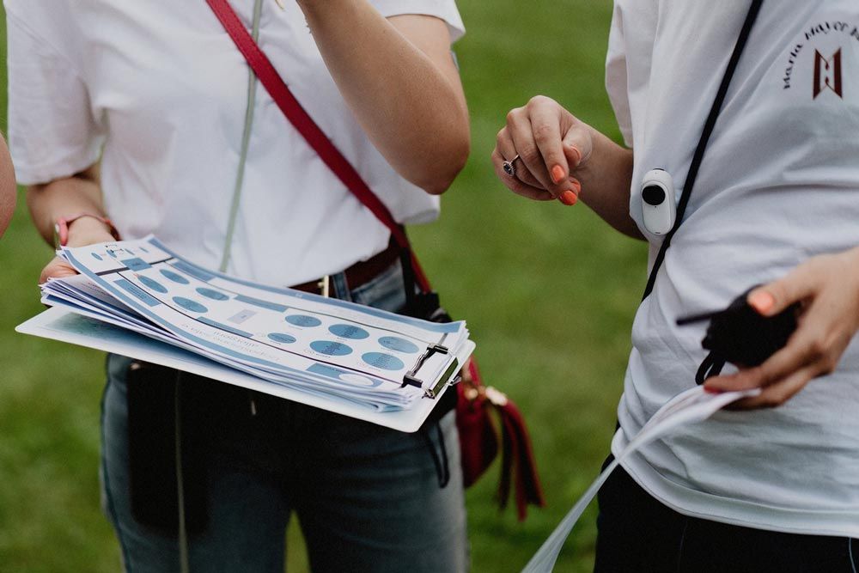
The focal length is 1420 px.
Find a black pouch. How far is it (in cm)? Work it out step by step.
Position in the image: (164, 448)
Edge pixels: (155, 364), (174, 534)
Span in the image = √((174 - 155)² + (534 - 364)²) = 171 px
True span ≈ 14.8 cm
Depth = focal length · true span / span in the image = 1420 · 14.8 / 171 = 122.9 cm
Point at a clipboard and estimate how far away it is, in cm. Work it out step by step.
Position in the image: (211, 368)
Edge pixels: (15, 327), (438, 399)
Span in the image = √((438 - 15)² + (399 - 327)²) = 429 px
True span ≈ 31.7 cm
Depth = focal length · true span / span in the image = 1420 · 31.7 / 429 = 104.9 cm
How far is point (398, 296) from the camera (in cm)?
125.2
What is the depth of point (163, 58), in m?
1.164
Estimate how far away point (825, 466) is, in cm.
101.1
